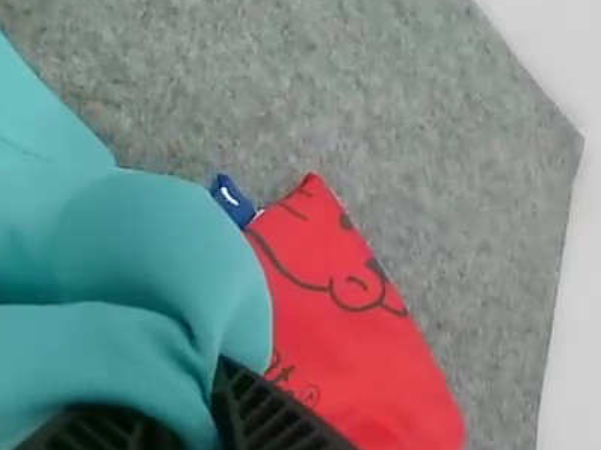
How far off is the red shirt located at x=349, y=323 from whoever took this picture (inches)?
roughly 12.0in
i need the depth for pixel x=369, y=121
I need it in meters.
roughly 0.426m
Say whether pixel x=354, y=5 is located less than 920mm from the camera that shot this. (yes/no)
yes
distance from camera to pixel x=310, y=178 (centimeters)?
roughly 32.0cm
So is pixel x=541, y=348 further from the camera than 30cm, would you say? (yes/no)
yes
